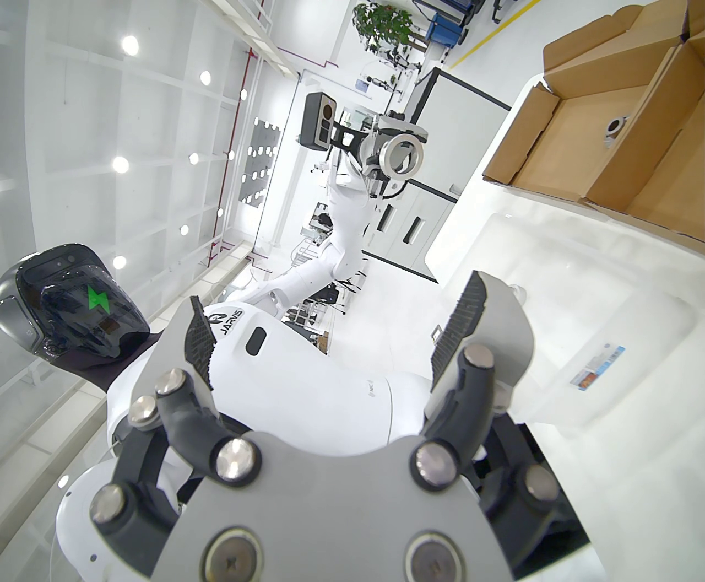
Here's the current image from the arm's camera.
How far into the scene is point (x=508, y=300), counting from the camera, in meters? Answer in JSON. Answer: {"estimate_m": 0.08}
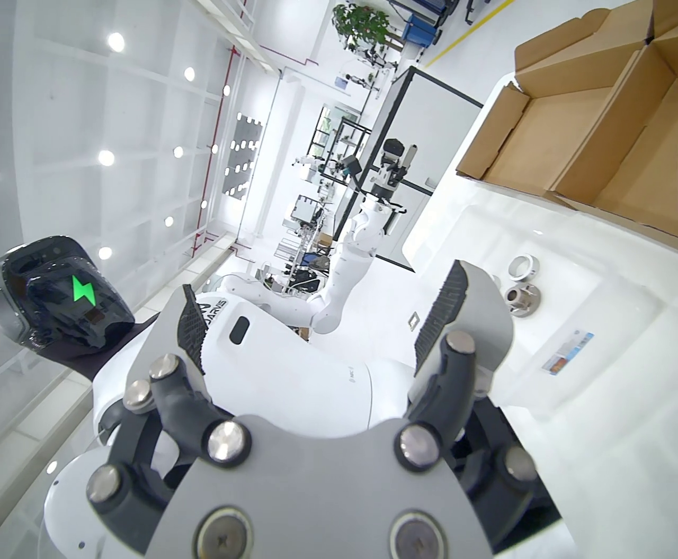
How far into the scene is point (x=99, y=184), counting from the camera, in meters? Answer in JSON. Answer: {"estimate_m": 3.61}
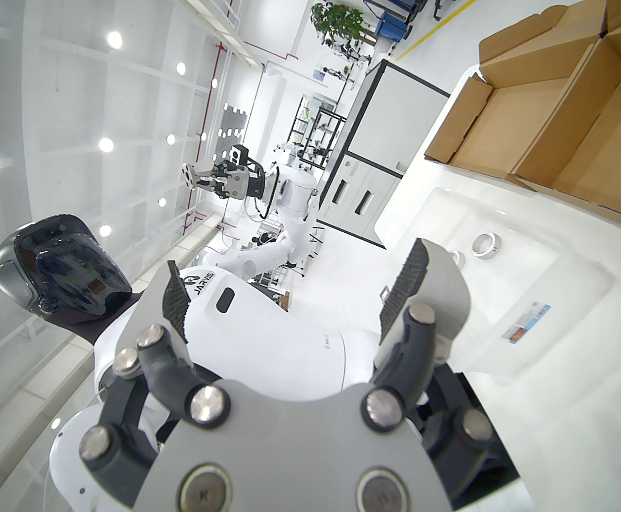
How far into the scene is point (x=94, y=202), counting from the camera, in meters? Answer in JSON. Answer: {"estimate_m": 3.80}
